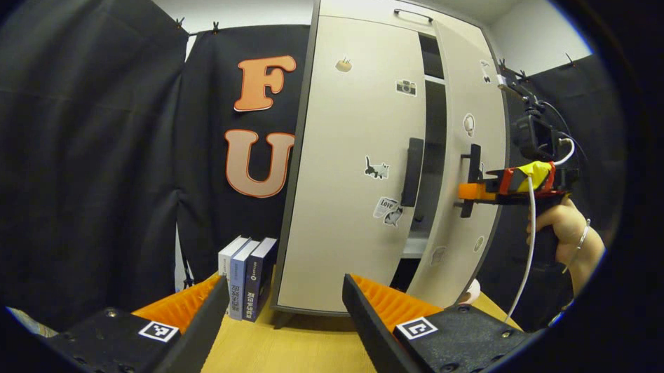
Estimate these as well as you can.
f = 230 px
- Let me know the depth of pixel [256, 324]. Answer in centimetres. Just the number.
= 50.9
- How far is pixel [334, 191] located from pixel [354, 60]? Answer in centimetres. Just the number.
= 32.1
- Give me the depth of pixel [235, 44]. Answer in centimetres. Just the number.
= 83.0
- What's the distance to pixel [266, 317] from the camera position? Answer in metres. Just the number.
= 0.540
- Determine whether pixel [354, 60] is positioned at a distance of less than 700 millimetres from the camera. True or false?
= true
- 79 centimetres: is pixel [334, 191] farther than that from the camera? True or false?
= false
